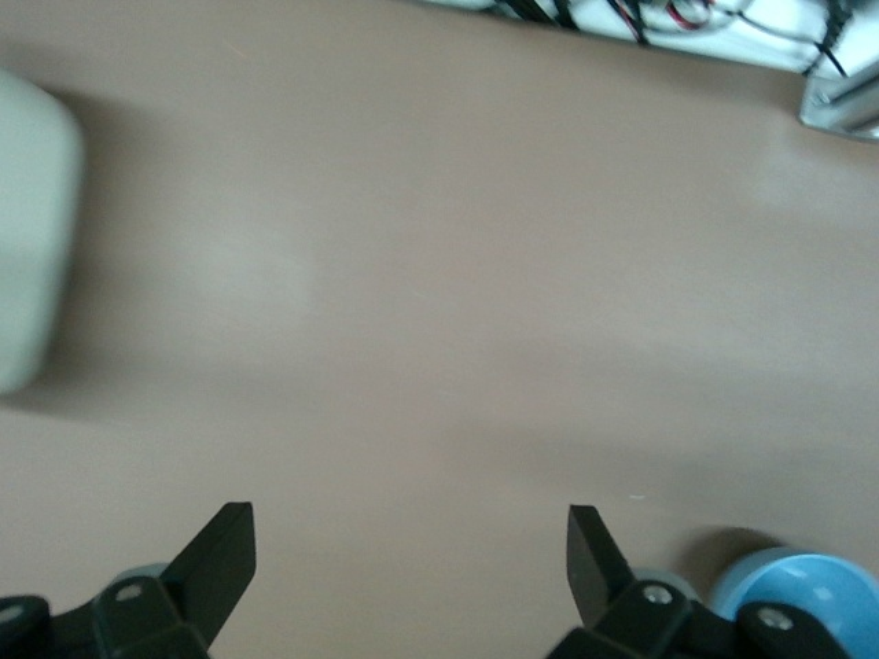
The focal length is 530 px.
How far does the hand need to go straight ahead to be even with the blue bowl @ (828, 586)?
The along-axis distance from the fingertips to the blue bowl @ (828, 586) works out to 25.2 centimeters.
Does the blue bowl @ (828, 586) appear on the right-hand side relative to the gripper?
yep
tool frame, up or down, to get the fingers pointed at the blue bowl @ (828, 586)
To aim directly at the blue bowl @ (828, 586), the end effector must shift, in its own frame, down.
